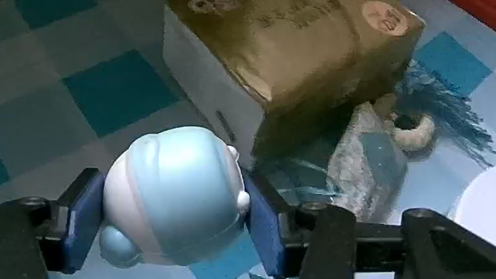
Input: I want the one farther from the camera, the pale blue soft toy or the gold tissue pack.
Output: Seen from the camera, of the pale blue soft toy and the gold tissue pack the further one is the gold tissue pack.
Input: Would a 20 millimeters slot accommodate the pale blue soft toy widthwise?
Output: No.
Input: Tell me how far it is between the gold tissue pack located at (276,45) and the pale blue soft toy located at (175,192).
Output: Measured in 3D, the distance from the gold tissue pack located at (276,45) to the pale blue soft toy located at (175,192) is 138 millimeters.
